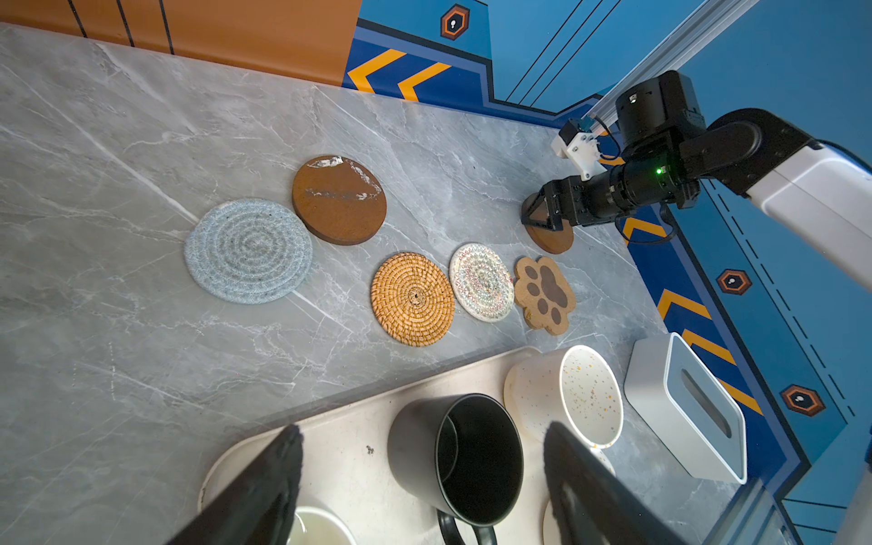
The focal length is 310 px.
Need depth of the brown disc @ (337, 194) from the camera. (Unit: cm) 35.9 centimetres.
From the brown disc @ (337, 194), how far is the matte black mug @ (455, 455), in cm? 29.6 centimetres.
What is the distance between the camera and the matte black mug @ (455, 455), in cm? 31.2 centimetres.
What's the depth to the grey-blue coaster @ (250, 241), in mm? 300 millimetres.
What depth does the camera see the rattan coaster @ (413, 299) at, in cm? 35.9 centimetres.
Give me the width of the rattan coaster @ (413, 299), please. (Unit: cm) 10.7 centimetres.
